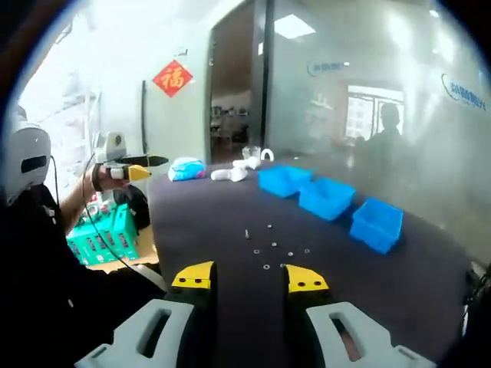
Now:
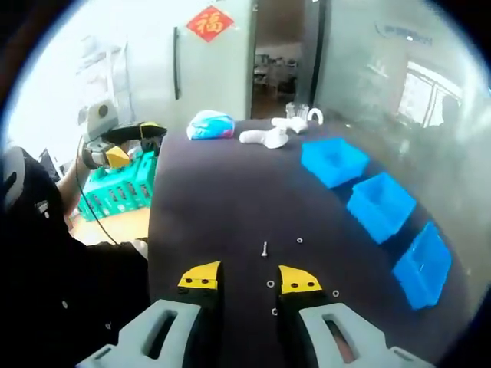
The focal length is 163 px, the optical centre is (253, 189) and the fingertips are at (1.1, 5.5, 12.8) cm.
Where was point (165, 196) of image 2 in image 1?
[161, 220]
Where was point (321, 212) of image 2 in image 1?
[281, 211]
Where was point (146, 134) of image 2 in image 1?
[152, 163]
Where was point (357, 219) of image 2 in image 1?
[308, 210]
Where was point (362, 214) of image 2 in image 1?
[311, 205]
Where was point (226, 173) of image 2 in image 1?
[206, 199]
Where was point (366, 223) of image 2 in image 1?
[316, 210]
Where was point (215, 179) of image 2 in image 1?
[199, 203]
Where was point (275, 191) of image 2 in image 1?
[245, 205]
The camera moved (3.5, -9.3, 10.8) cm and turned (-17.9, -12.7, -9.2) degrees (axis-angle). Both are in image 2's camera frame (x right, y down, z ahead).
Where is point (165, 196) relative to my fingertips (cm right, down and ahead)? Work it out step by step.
Same point in image 1: (161, 220)
Lens distortion: large, but it has little effect on this depth
Corrected for the turn = (161, 220) rotated by (17.9, 12.7, 9.2) degrees = (204, 157)
Disparity in x = 204 − 165 = 39 px
Pixels from centre = 204 − 253 = -49 px
Depth = (focal length × move right − pixels from centre × move ahead) / disparity = (163 × 3.5 − (-49) × 10.8) / 39 = (570.5 − (-529.2)) / 39 = 1099.7 / 39 = 28.2 cm
Right of the camera ≈ -17.1 cm
Down from the camera ≈ 1.5 cm
From the fingertips = (right, down, depth) − fingertips = (-17.1, 1.5, 28.2) − (1.1, 5.5, 12.8) = (-18.2, -4.0, 15.4) cm
Between the fingers? no
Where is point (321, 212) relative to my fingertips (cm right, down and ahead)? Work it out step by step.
Same point in image 1: (281, 211)
Lens distortion: small
Corrected for the turn = (281, 211) rotated by (17.9, 12.7, 9.2) degrees = (321, 167)
Disparity in y = 167 − 212 = -45 px
Pixels from centre = 167 − 189 = -22 px
Depth = (focal length × move down − pixels from centre × move ahead) / disparity = (163 × (-9.3) − (-22) × 10.8) / (-45) = (-1515.9 − (-237.6)) / (-45) = -1278.3 / (-45) = 28.4 cm
Right of the camera ≈ 12.7 cm
Down from the camera ≈ 4.4 cm
From the fingertips = (right, down, depth) − fingertips = (12.7, 4.4, 28.4) − (1.1, 5.5, 12.8) = (11.6, -1.1, 15.6) cm
Between the fingers? no
